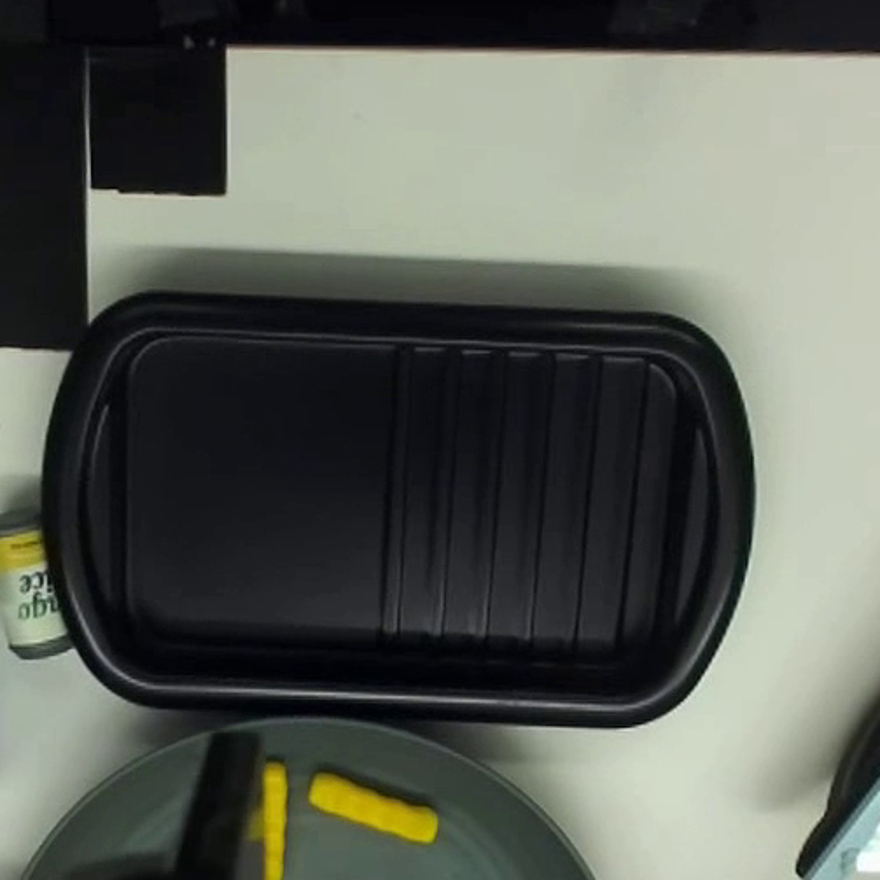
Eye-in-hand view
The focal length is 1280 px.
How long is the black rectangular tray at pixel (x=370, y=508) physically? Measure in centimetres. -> 26.0
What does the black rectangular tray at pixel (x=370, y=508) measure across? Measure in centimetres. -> 15.2
